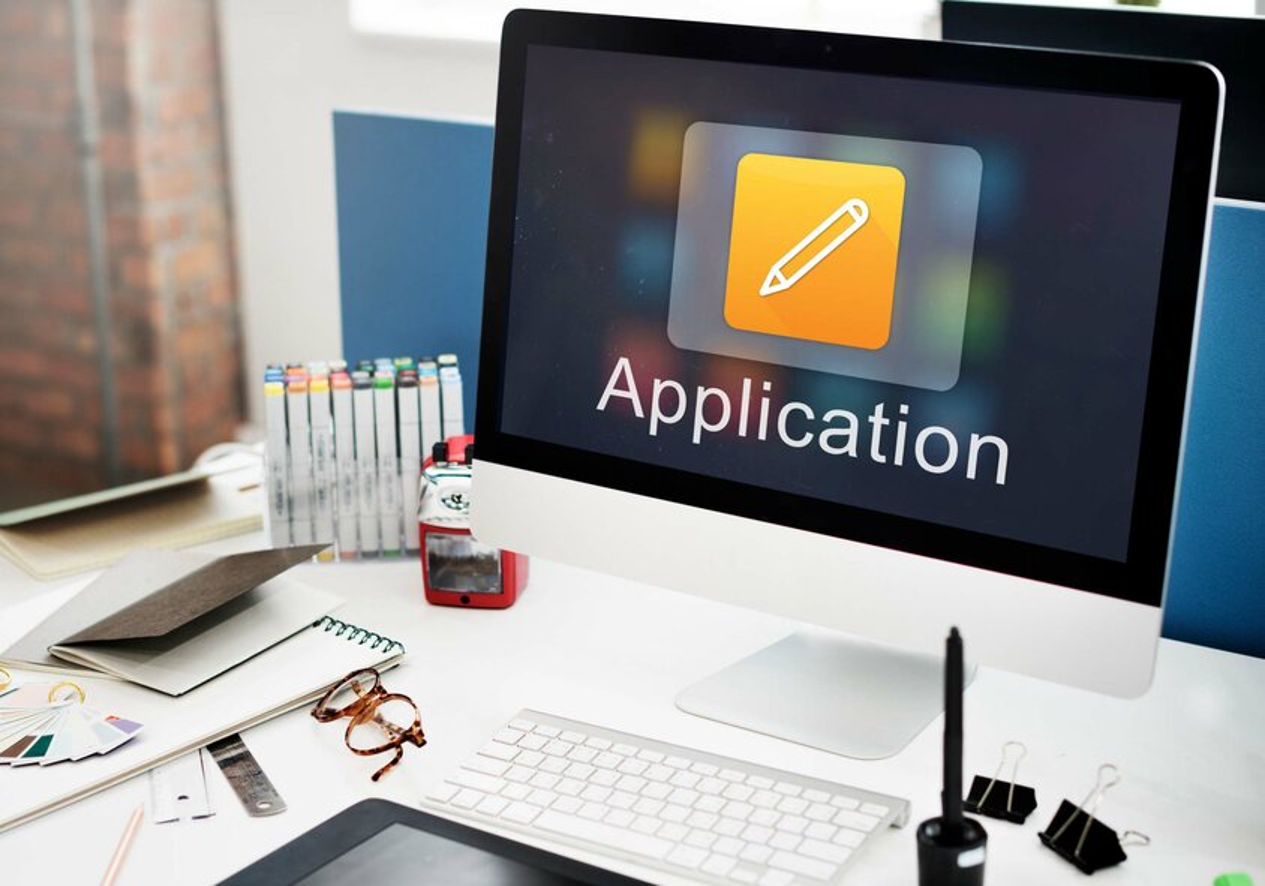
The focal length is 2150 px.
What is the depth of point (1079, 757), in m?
1.40
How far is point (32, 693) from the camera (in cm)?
144.9
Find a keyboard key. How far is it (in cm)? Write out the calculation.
Location: (604, 834)
Endpoints: (537, 817), (700, 859)
Apparent size = sqrt((700 - 537)^2 + (859 - 817)^2) = 168 px
Physical size: about 10.1 cm
Distance = focal length * physical size / apparent size = 2150 * 10.1 / 168 = 129.3 cm
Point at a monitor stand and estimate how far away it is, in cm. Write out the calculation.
Location: (826, 694)
Endpoints: (679, 694), (967, 682)
Apparent size = sqrt((967 - 679)^2 + (694 - 682)^2) = 288 px
Physical size: about 19.5 cm
Distance = focal length * physical size / apparent size = 2150 * 19.5 / 288 = 145.6 cm
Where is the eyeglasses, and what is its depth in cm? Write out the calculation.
Location: (372, 717)
Endpoints: (331, 687), (420, 747)
Apparent size = sqrt((420 - 331)^2 + (747 - 687)^2) = 107 px
Physical size: about 7.1 cm
Distance = focal length * physical size / apparent size = 2150 * 7.1 / 107 = 142.7 cm
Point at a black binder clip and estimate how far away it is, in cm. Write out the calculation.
Location: (1091, 832)
Endpoints: (1079, 870), (1109, 763)
Apparent size = sqrt((1109 - 1079)^2 + (870 - 763)^2) = 111 px
Physical size: about 6.6 cm
Distance = focal length * physical size / apparent size = 2150 * 6.6 / 111 = 127.8 cm
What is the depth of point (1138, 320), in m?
1.30
